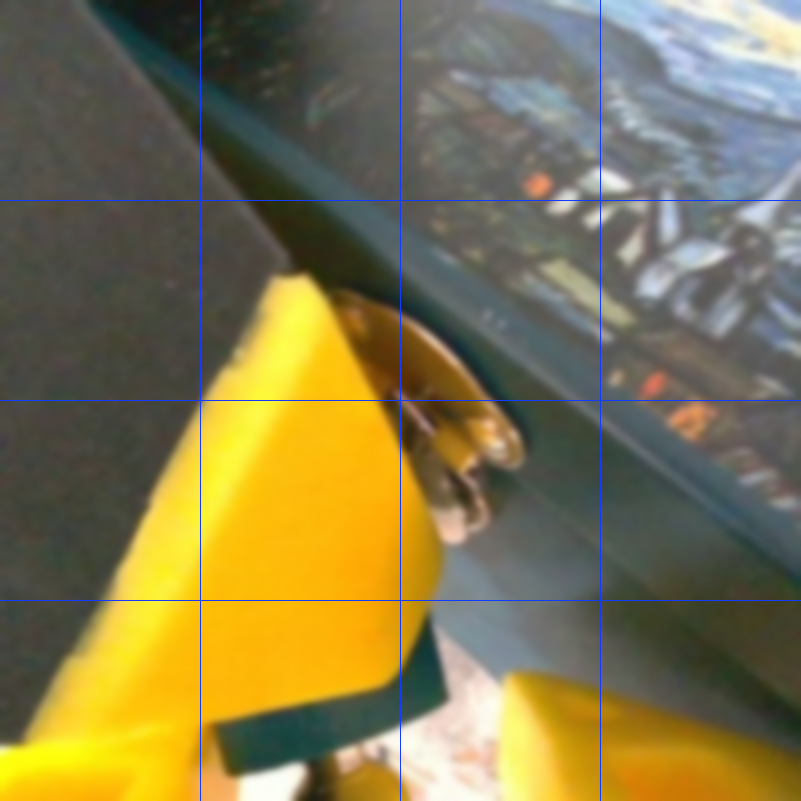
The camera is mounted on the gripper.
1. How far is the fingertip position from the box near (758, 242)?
7cm.
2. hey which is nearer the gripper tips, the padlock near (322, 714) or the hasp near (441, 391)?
The padlock.
